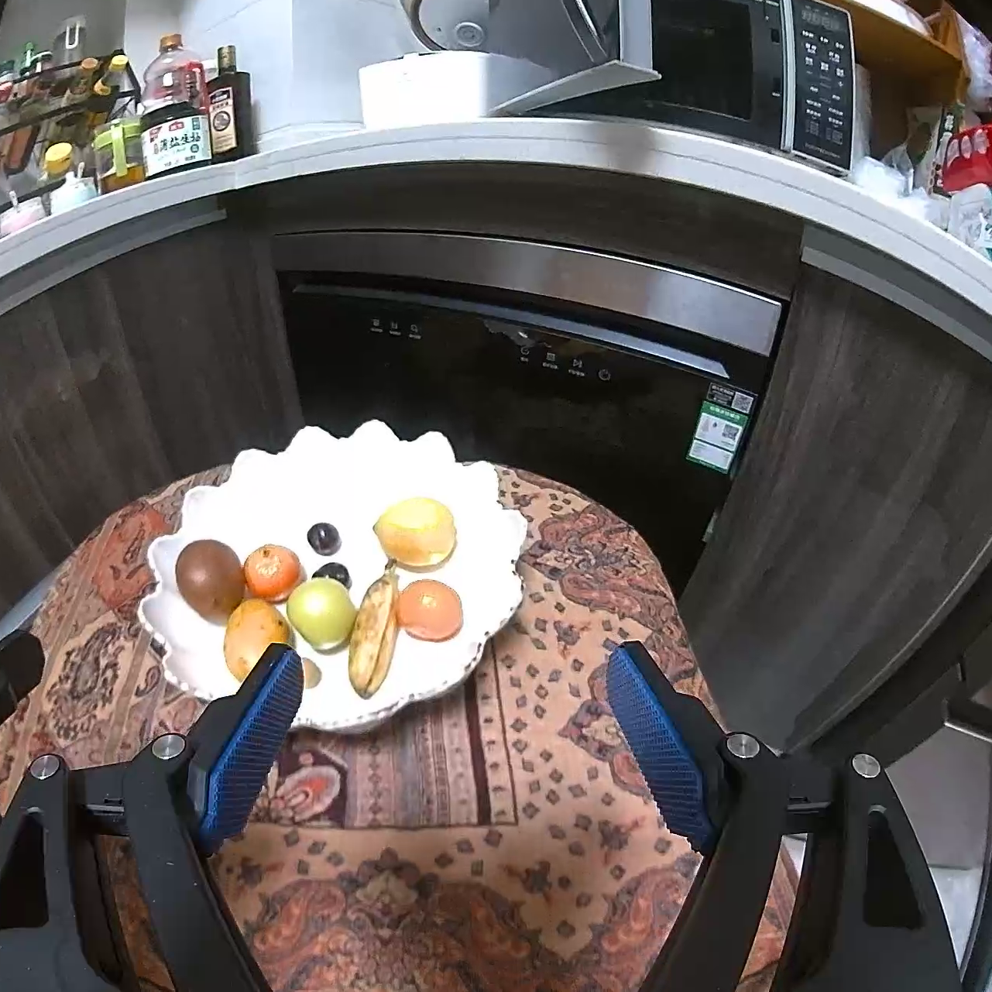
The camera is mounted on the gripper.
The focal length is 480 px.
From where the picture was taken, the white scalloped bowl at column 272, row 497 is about 40.8cm away.
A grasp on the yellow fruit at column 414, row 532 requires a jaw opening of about 5.7cm.
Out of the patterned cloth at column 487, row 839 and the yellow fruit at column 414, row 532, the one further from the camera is the yellow fruit.
